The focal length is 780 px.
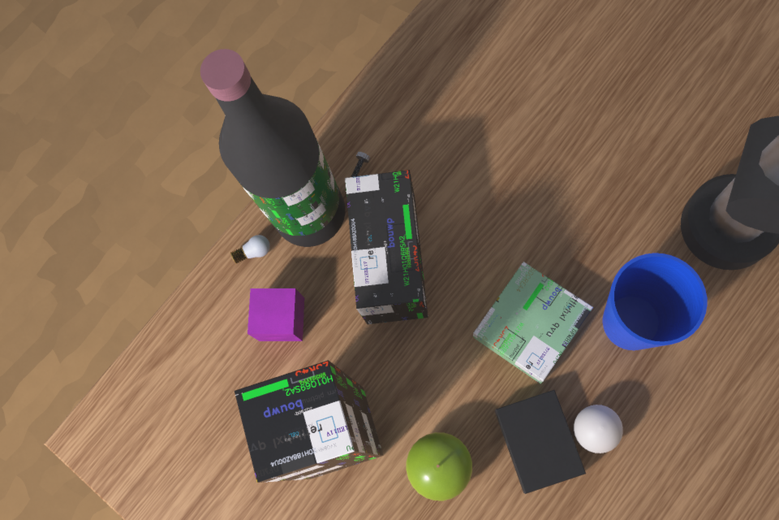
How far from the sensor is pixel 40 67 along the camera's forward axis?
1.842m

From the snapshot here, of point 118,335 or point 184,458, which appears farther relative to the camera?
point 118,335

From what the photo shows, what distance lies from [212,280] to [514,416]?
332 mm

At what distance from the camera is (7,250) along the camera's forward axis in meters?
1.730

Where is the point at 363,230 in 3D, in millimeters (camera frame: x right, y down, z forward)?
(-24, -27, 714)

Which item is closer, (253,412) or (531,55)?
(253,412)

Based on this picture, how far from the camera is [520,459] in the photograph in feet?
2.311

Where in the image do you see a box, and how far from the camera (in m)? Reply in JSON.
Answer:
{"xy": [532, 322], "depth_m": 0.732}

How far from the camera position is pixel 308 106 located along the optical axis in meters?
1.751

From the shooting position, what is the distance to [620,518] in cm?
70.7

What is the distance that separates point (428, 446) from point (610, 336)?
0.658 ft

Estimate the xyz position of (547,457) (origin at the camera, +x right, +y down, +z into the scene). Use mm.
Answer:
(142, 177, 703)

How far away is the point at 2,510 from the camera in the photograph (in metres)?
1.584

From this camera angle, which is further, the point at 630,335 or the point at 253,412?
the point at 630,335

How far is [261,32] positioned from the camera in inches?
71.28

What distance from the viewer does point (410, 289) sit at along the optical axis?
27.41 inches

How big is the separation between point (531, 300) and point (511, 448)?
0.453ft

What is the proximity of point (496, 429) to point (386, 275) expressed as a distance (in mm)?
182
